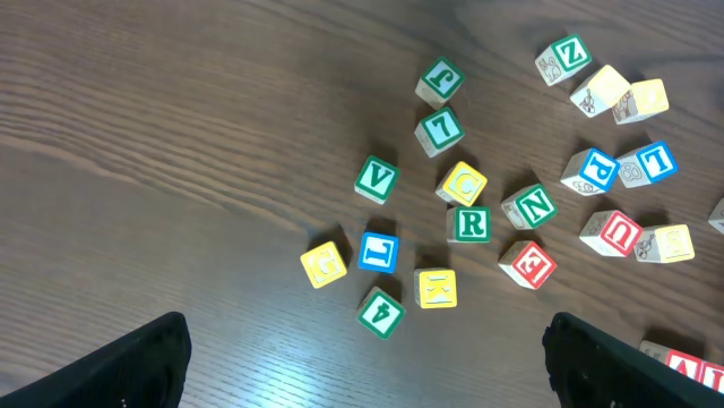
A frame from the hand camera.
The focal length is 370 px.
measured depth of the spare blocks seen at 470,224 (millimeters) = 312
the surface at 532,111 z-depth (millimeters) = 357
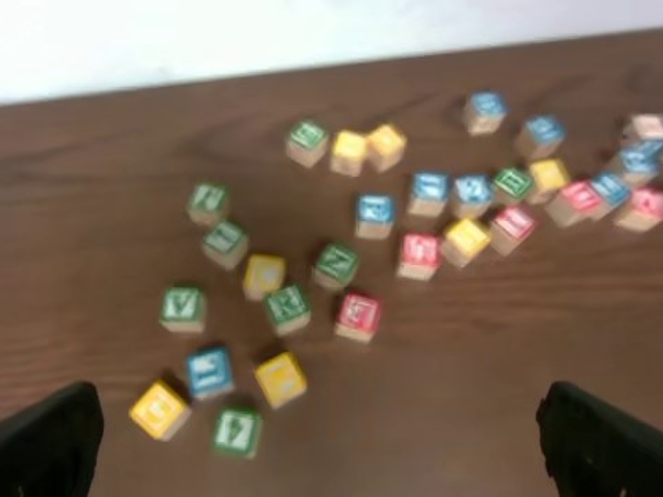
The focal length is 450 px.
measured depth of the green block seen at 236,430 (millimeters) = 335
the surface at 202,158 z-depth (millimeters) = 481
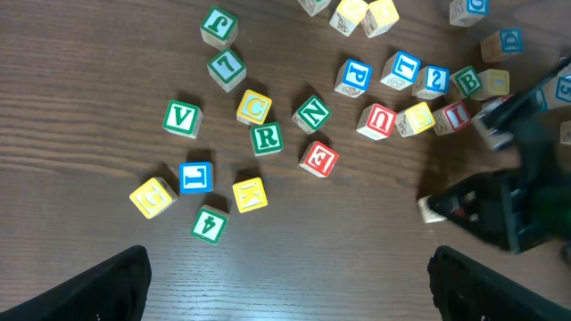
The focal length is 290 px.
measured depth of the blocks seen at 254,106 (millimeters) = 305
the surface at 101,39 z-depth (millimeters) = 314
